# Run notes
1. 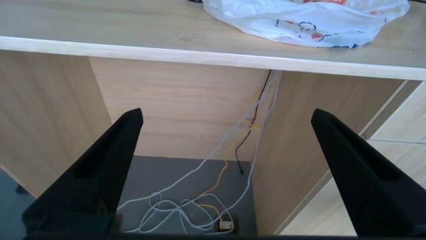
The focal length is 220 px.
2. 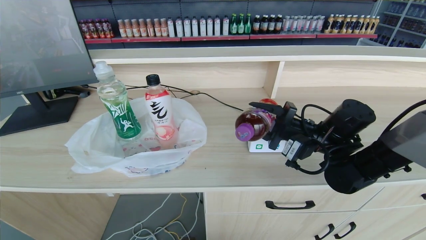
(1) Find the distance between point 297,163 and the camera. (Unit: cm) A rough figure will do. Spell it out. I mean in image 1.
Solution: Sixty-six centimetres.
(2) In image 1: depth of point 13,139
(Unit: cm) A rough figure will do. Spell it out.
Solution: Fifty-five centimetres.
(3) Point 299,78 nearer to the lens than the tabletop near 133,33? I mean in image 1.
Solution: No.
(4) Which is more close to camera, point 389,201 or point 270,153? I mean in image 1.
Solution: Point 389,201.
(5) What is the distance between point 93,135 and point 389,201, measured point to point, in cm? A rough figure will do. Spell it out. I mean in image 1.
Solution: Ninety-eight centimetres.
